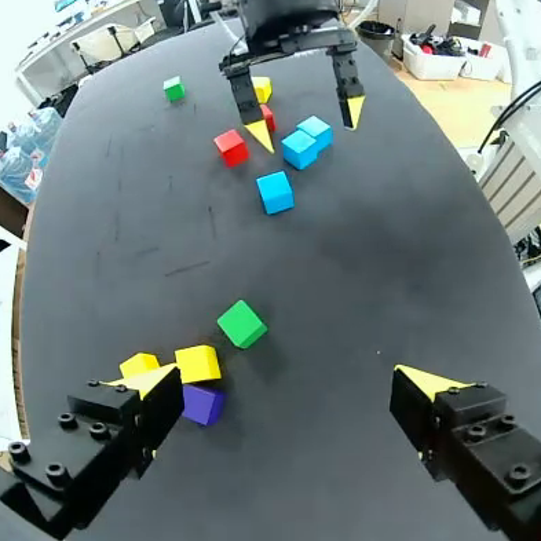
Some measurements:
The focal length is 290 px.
1. Edge to edge, how wide is the green cube (cm)? Answer in a sentence.
The breadth of the green cube is about 3.2 centimeters.
